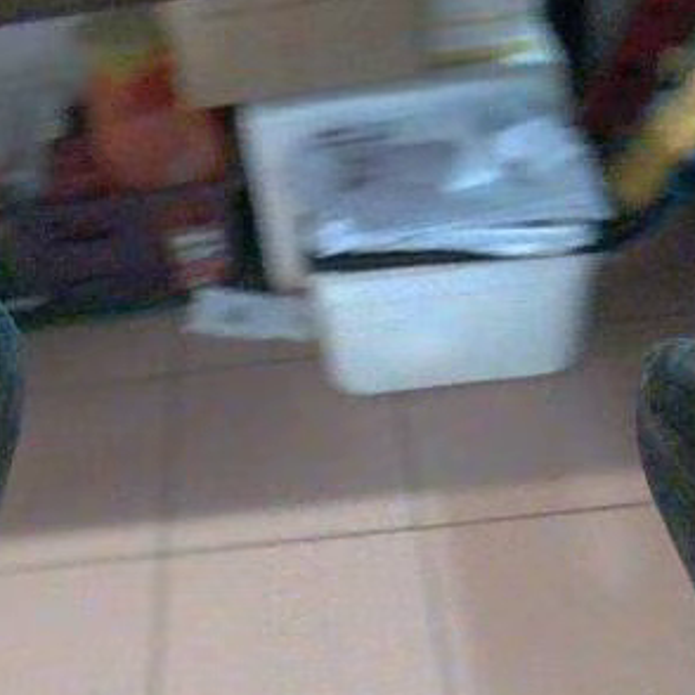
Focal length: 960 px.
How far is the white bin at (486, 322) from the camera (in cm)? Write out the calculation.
Real size ≈ 29.8 cm
Opposite edges: (321, 335), (587, 315)
Size in the image = √((587 − 321)² + (335 − 315)²) = 267 px
Distance = focal length × real size ÷ size in the image = 960 × 29.8 ÷ 267 = 107.1 cm
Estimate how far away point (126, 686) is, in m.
0.922
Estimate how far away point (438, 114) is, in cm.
110.1
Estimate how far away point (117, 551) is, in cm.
103.6
